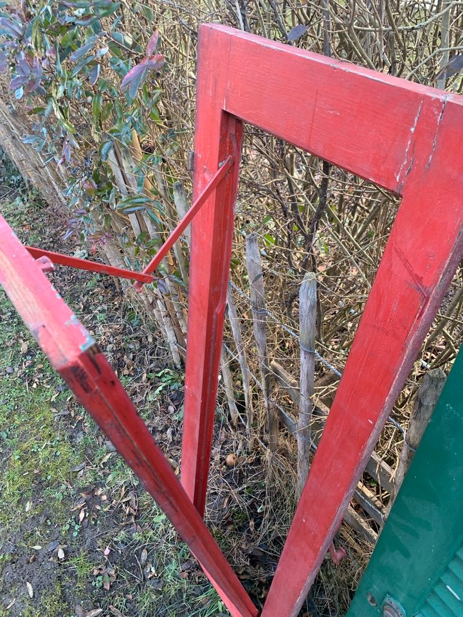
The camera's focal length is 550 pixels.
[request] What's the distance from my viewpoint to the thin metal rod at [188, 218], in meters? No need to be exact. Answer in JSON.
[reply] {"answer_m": 1.12}
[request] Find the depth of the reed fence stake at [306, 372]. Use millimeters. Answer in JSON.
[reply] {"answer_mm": 1338}
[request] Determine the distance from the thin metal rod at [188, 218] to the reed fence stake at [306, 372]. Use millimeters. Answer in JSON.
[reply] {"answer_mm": 483}
